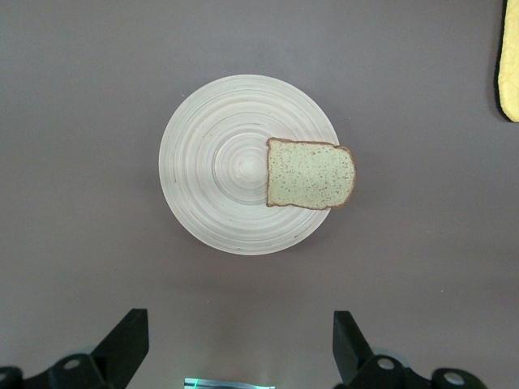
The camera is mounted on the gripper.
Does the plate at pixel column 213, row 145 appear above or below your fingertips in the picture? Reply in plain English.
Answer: In the picture, the plate at pixel column 213, row 145 is above the fingertips.
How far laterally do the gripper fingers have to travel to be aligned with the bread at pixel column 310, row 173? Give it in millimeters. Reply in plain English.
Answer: The left/right gap between the gripper fingers and the bread at pixel column 310, row 173 measures 89 millimeters to the right.
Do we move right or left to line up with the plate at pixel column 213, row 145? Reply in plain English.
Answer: Aligning the TCP with the plate at pixel column 213, row 145 requires a shift to the left.
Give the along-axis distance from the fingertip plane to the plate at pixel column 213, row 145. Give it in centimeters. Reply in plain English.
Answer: Along where the gripper points, the separation between its tips and the plate at pixel column 213, row 145 is 38.1 centimeters.
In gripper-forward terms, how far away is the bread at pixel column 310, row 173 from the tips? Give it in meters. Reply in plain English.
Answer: The fingertips would come level with the bread at pixel column 310, row 173 after a forward move of 0.351 meters.
